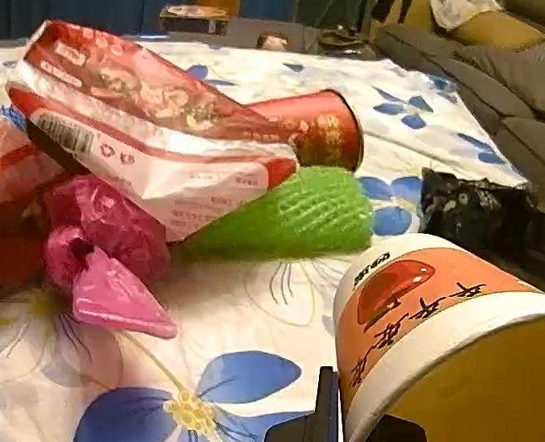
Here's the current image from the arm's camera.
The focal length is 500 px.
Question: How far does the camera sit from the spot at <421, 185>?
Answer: Roughly 38 cm.

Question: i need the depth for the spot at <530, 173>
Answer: I'd estimate 140 cm.

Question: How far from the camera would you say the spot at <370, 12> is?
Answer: Maybe 269 cm.

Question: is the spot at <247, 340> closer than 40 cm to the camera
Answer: Yes.

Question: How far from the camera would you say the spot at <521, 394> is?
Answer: I'd say 12 cm.

